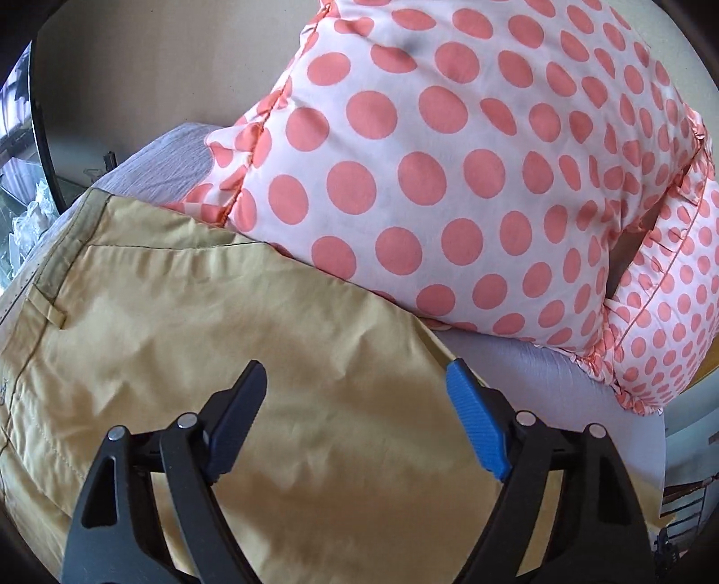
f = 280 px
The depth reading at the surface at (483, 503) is 13.5 cm.
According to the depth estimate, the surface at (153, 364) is 11.8 cm from the camera.
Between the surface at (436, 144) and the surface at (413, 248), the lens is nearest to the surface at (436, 144).
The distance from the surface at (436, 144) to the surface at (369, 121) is 3.9 cm.
